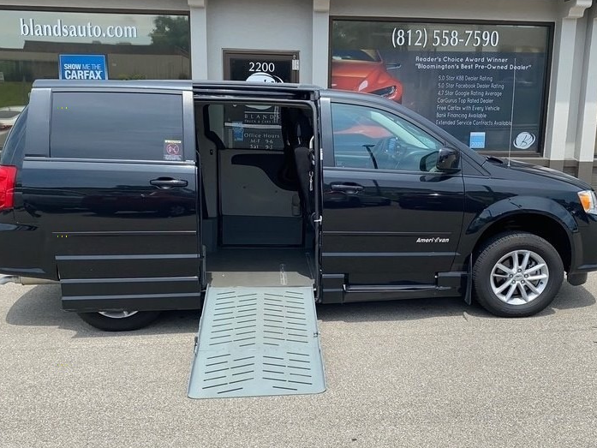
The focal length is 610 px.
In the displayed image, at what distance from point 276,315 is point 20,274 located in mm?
2065

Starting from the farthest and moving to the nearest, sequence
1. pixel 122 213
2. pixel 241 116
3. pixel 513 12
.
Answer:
pixel 513 12, pixel 241 116, pixel 122 213

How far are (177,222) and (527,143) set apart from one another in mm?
6704

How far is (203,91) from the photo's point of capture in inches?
203

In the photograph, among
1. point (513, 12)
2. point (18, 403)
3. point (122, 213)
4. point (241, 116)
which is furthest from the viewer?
point (513, 12)

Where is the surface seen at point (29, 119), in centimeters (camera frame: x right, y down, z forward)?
(-211, -81, 492)

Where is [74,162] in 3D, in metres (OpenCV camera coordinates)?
(-1.75, -0.48, 4.87)

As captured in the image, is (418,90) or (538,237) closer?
(538,237)

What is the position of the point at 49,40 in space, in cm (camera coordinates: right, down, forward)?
(-353, -259, 896)

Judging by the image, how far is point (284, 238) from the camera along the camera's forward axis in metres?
6.66

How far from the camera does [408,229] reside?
5.15 m

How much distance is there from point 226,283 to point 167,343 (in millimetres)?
767

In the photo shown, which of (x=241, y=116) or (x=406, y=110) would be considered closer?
(x=406, y=110)

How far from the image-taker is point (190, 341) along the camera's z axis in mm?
4973

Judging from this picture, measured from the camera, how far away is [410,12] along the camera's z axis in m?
9.10

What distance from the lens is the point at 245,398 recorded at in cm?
394

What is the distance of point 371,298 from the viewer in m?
5.25

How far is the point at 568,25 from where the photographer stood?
9.15m

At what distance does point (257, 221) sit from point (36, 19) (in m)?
4.82

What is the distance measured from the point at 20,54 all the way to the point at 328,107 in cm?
588

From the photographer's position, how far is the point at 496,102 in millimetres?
9477

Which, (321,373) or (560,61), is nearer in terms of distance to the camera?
(321,373)

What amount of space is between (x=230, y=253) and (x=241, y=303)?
1.36 meters
